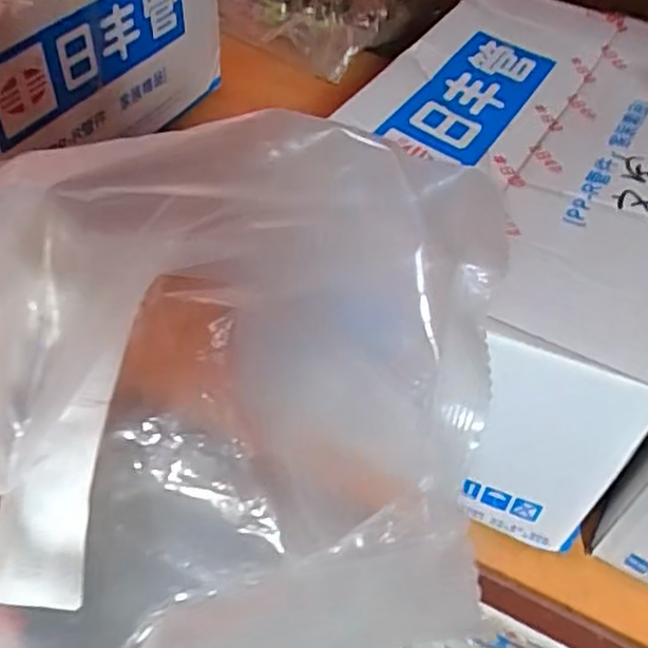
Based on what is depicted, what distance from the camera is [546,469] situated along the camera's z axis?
1.028ft

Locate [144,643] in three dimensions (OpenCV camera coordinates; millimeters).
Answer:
(-28, 49, 109)

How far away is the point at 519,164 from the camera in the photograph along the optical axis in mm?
365

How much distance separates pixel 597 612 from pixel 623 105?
0.28 m

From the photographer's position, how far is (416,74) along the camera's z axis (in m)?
0.41

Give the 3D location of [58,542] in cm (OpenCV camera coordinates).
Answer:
(-6.0, 5.0, 15.9)

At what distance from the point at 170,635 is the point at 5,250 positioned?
0.10 m

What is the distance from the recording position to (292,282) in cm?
17.3

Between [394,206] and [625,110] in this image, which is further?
[625,110]

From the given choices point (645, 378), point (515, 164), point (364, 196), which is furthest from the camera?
point (515, 164)

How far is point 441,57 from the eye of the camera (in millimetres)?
423

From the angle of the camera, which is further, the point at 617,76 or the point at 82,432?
the point at 617,76

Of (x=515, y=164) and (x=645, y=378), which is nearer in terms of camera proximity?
(x=645, y=378)

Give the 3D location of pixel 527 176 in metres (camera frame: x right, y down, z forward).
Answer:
(0.103, -0.075, 0.356)

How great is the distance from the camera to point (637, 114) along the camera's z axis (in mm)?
392

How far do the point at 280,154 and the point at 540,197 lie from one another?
22.9 centimetres

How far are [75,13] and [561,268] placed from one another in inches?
13.80

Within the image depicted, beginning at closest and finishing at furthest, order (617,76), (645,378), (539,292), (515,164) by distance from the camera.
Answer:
1. (645,378)
2. (539,292)
3. (515,164)
4. (617,76)

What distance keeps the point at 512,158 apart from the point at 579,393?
147 millimetres

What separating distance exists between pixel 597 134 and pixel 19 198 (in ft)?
1.04

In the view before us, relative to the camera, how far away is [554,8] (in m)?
0.47

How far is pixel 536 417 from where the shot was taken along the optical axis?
11.49 inches

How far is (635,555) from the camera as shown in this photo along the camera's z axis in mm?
338
